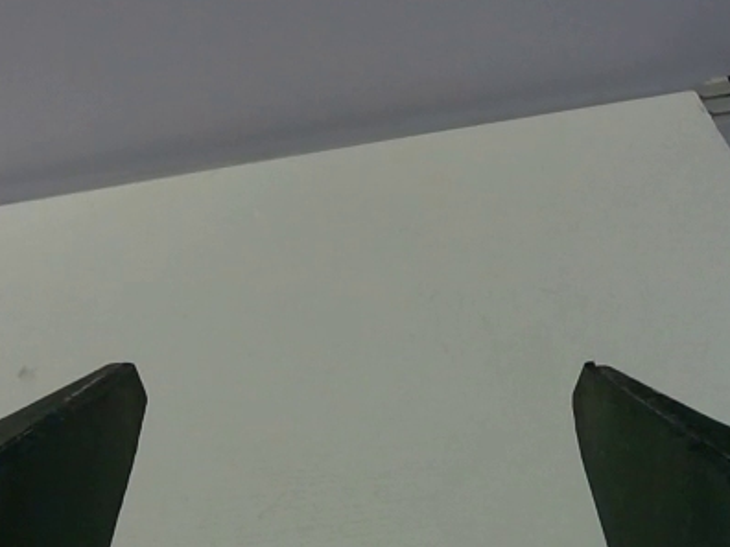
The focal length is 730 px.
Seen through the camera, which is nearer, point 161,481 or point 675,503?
point 675,503

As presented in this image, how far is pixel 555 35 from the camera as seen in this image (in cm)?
68.7

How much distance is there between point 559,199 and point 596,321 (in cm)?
13.9

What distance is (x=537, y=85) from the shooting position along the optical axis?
72.7 cm

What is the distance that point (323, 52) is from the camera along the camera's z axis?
705mm

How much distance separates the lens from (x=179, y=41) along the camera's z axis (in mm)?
700

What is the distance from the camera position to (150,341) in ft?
1.951

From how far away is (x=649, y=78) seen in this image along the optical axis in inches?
28.22

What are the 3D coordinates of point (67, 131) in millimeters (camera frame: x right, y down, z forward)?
(-322, -154, 779)

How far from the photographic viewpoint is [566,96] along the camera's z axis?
0.735m

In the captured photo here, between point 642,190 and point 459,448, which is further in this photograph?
point 642,190

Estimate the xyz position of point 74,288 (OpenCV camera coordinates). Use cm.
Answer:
(-26.9, 1.4, 66.8)

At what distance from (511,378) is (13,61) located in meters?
0.579

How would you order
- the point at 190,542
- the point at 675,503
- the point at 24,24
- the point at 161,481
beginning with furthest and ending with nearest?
the point at 24,24
the point at 161,481
the point at 190,542
the point at 675,503

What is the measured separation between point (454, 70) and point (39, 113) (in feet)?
1.432

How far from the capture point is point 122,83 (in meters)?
0.736

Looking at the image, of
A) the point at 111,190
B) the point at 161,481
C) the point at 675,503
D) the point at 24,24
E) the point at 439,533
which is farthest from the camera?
the point at 111,190

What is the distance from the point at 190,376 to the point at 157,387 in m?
0.027

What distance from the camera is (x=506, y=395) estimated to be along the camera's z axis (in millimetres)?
487

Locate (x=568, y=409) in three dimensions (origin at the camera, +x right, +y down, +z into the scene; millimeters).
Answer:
(131, 88, 469)

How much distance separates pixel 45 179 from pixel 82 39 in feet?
0.640

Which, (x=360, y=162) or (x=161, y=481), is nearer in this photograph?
(x=161, y=481)

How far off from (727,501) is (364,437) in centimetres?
41.1
